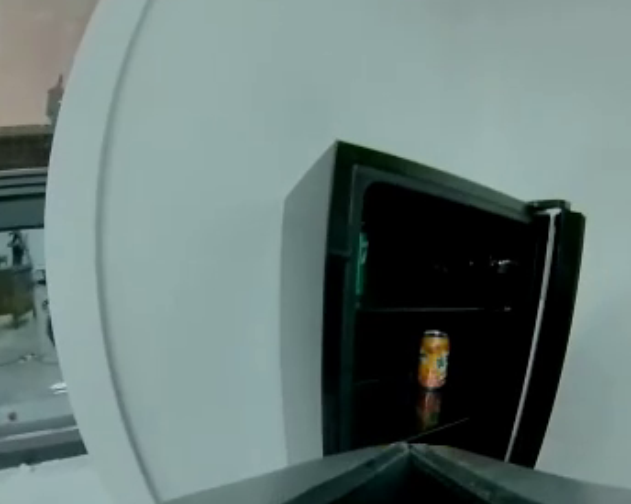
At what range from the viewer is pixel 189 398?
1.694 ft

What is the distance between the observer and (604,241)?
468 millimetres

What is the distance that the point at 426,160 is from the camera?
718 mm

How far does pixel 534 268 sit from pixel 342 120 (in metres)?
0.518

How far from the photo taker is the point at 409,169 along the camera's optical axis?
0.937ft

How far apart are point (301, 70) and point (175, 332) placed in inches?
23.21

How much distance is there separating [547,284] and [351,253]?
0.335 meters

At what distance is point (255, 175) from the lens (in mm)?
572

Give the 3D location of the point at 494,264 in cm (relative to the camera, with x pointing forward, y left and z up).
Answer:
(39.4, -29.0, -1.1)

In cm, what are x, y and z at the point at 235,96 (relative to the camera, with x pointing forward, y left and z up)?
(54.9, 16.6, 30.5)

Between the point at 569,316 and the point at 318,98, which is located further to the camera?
the point at 318,98

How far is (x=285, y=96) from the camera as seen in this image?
59.0 centimetres

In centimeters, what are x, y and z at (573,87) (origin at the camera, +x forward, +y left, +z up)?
(56.2, -69.4, 55.2)

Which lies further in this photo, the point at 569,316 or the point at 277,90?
the point at 277,90

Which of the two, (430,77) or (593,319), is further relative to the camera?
(430,77)

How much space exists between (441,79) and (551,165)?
412 millimetres

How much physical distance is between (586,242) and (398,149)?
0.559 meters

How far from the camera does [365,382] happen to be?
52.4 cm

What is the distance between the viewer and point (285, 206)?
581mm

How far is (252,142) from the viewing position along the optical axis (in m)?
0.568

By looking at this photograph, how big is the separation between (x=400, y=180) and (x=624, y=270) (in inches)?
26.46

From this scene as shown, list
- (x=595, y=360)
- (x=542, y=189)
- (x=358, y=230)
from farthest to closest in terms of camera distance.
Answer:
(x=542, y=189) → (x=595, y=360) → (x=358, y=230)

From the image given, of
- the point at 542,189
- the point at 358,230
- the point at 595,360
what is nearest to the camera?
the point at 358,230
